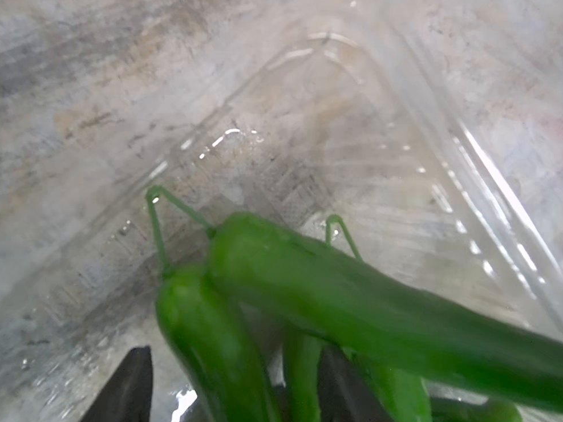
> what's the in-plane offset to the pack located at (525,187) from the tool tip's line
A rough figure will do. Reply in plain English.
For the TCP to aim directly at the pack located at (525,187), the required in-plane correction is 12 centimeters right and 1 centimeter up.
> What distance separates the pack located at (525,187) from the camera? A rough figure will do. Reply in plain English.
The distance between the camera and the pack located at (525,187) comes out to 15 centimeters.
